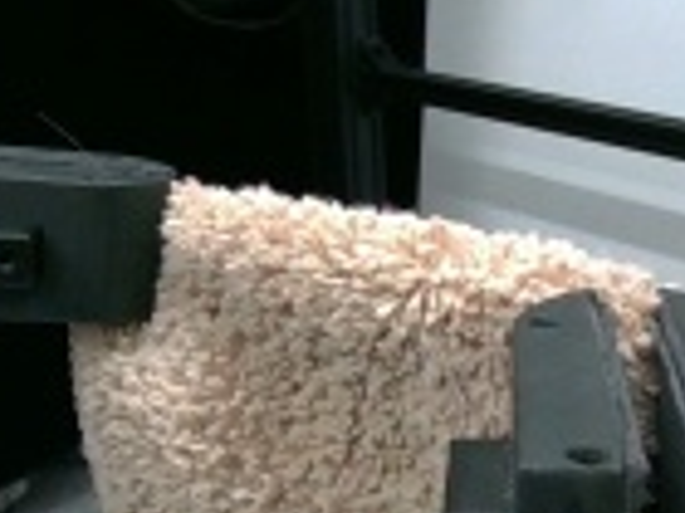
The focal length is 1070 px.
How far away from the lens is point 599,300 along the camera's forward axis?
11.3 centimetres

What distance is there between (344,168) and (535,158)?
1.111ft

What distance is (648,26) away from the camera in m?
1.478

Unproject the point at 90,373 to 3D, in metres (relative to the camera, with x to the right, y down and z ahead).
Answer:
(-0.041, 0.020, 0.189)

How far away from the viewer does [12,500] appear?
1874mm

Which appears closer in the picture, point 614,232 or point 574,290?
point 574,290

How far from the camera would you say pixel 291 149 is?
5.851ft

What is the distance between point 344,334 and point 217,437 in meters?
0.032

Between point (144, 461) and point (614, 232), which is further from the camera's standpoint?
point (614, 232)

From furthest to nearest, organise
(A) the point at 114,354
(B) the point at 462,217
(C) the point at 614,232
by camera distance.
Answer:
1. (B) the point at 462,217
2. (C) the point at 614,232
3. (A) the point at 114,354

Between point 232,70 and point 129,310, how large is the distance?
1.526 meters

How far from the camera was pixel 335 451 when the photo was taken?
0.164 metres

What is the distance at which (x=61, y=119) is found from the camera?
1.528 metres

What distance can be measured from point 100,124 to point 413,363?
1467 millimetres

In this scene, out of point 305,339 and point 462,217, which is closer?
point 305,339

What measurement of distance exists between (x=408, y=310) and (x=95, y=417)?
2.69 inches

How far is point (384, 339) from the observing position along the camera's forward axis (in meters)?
0.153

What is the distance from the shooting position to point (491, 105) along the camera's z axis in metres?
1.380

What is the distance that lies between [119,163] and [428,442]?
7.9 centimetres

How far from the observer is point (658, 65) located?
1.480 m

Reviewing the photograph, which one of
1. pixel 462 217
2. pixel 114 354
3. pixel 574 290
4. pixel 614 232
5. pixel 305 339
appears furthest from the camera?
pixel 462 217

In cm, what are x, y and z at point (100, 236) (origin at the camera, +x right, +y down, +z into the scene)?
(-3.7, -0.3, 17.8)

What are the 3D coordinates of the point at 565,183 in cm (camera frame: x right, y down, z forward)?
(36.2, -11.9, 169.5)
